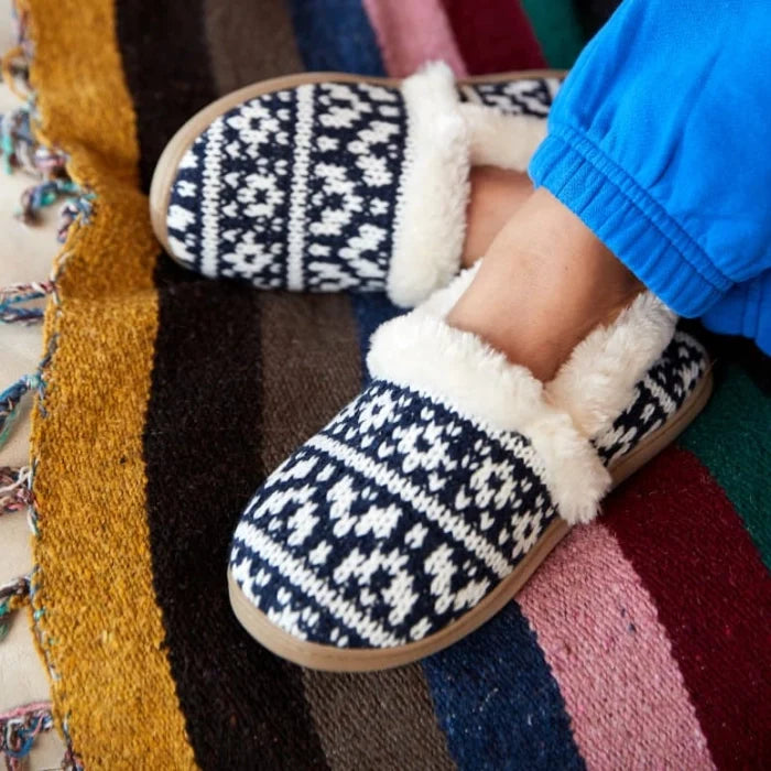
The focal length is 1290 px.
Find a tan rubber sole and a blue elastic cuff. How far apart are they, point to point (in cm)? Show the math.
Tan rubber sole: pixel (473, 616), depth ≈ 53.2 cm
Blue elastic cuff: pixel (628, 220), depth ≈ 53.5 cm
Offset across the image ≈ 17.6 cm
Depth offset = 53.5 - 53.2 = 0.3 cm
Total distance = sqrt(offset across the image^2 + depth offset^2) = sqrt(17.6^2 + 0.3^2) = 17.6 cm
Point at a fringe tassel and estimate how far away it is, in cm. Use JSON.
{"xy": [43, 198], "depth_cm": 66.7}
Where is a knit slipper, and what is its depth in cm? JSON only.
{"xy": [449, 482], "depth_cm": 52.9}
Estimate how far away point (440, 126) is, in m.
0.64
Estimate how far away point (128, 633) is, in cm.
52.4
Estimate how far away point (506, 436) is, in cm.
54.2
